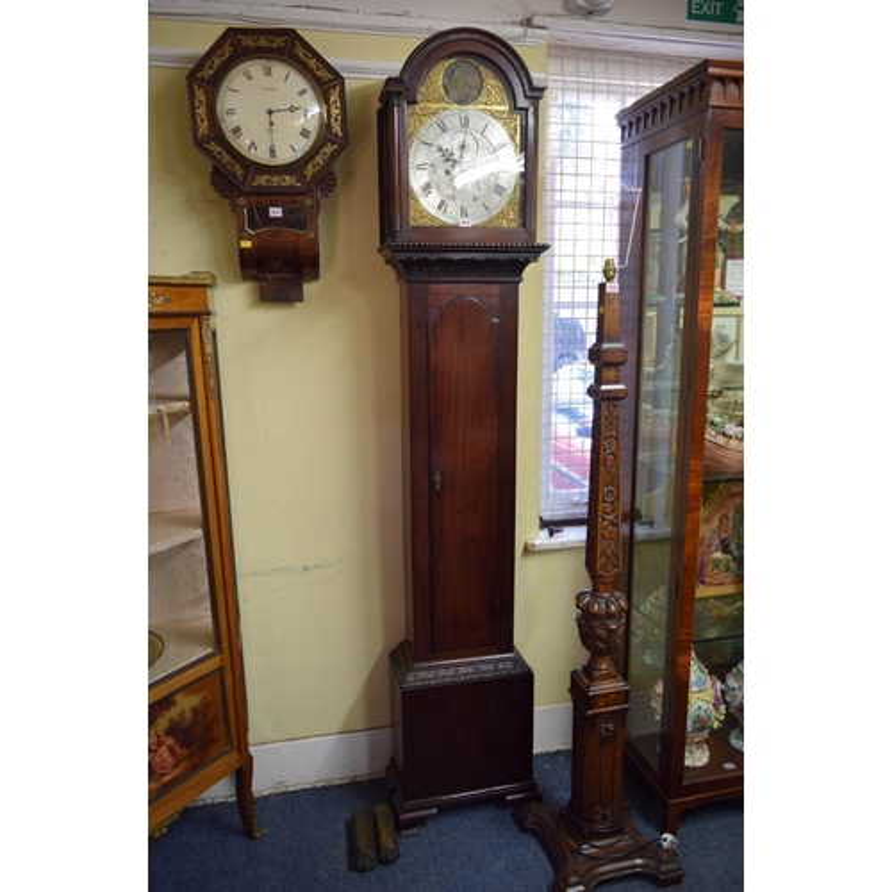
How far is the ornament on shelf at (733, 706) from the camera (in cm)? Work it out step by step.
Edges: (740, 661), (740, 752)
True span ≈ 26.4 cm
Span in the image = 752 − 661 = 91 px
Focal length ≈ 690 px
Distance = focal length × true span / span in the image = 690 × 26.4 / 91 = 200.2 cm
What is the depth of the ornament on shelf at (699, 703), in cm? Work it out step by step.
Edges: (657, 680), (709, 761)
True span ≈ 27.0 cm
Span in the image = √((709 − 657)² + (761 − 680)²) = 96 px
Distance = focal length × true span / span in the image = 690 × 27.0 / 96 = 194.1 cm
